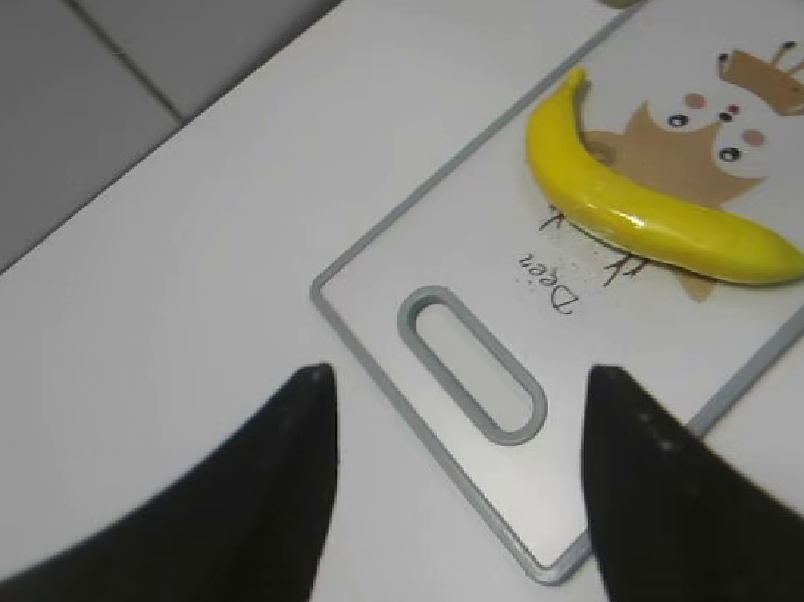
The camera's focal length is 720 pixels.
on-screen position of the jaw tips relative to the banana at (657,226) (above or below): below
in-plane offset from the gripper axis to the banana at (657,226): 10.9 centimeters right / 6.1 centimeters down
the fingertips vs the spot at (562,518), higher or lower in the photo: higher
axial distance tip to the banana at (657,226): 25.8 centimeters
